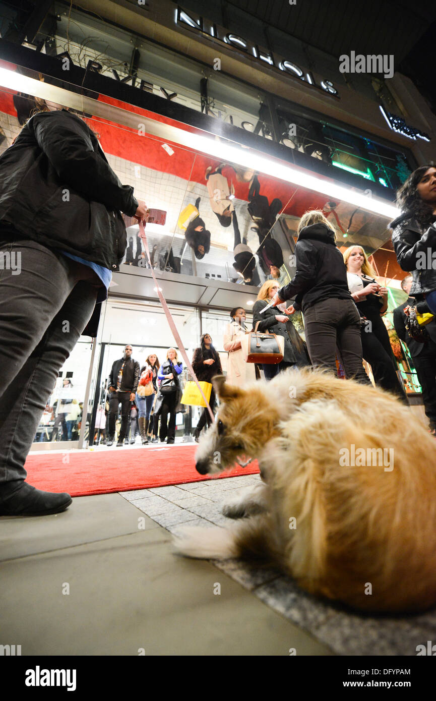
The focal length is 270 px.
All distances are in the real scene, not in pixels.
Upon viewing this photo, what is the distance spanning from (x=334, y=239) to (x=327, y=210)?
3.59 meters

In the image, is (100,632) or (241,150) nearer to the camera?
(100,632)

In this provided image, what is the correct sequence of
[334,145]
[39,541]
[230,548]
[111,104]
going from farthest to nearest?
1. [334,145]
2. [111,104]
3. [39,541]
4. [230,548]

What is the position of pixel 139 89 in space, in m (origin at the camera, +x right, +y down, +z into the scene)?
(-1.05, -3.48, 3.56)

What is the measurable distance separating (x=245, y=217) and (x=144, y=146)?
87.6 inches

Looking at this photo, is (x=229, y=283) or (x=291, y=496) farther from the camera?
(x=229, y=283)

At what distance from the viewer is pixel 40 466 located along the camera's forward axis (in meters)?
2.85

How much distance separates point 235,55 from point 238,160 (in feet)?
14.6

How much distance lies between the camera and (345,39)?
831cm

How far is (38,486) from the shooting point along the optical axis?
1801mm

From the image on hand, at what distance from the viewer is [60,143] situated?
121 cm

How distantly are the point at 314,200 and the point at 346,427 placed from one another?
5.52 metres

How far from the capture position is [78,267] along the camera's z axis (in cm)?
128

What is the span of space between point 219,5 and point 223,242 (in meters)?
7.37

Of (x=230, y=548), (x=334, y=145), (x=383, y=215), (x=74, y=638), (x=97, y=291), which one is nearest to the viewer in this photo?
(x=74, y=638)

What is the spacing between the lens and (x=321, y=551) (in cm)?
55

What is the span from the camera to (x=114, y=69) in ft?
15.4

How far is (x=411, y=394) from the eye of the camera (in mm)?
5684

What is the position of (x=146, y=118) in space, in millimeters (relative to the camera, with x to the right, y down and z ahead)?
(-971, -3142, 3623)

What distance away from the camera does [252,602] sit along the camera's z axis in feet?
1.94

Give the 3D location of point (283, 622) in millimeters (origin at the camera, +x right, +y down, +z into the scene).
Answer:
(129, 537, 527)

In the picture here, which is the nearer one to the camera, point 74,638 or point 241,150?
point 74,638

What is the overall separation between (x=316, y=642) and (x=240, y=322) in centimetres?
416
